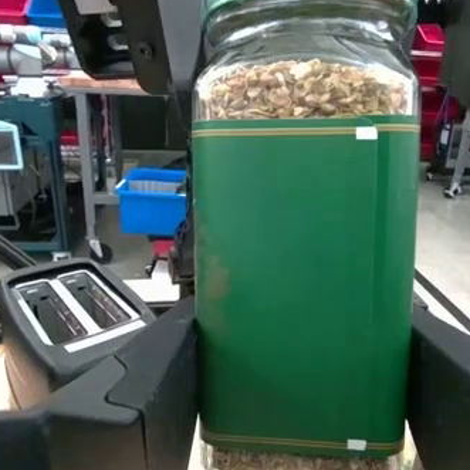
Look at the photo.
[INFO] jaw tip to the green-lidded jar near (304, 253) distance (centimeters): 3.1
